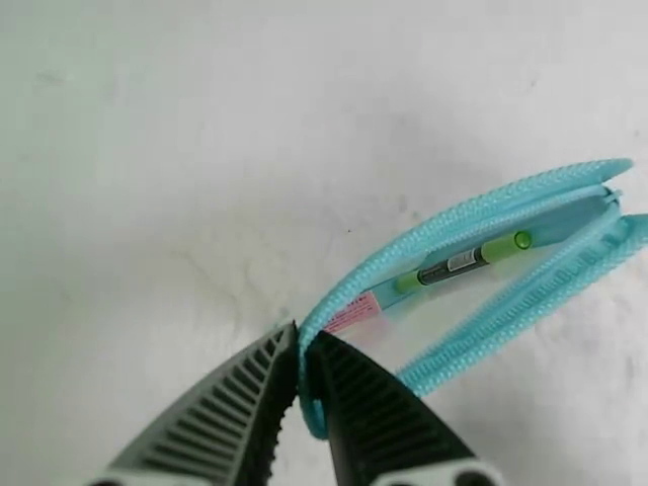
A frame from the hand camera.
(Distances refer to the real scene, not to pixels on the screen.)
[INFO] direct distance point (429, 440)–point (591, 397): 254 mm
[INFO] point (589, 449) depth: 283 mm
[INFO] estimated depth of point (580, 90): 339 mm
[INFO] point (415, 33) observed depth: 360 mm
